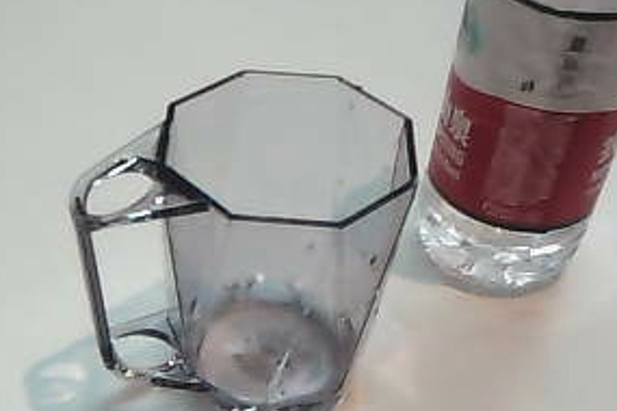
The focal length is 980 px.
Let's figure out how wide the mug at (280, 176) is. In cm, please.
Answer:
9.9
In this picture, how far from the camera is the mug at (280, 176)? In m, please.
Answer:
0.340
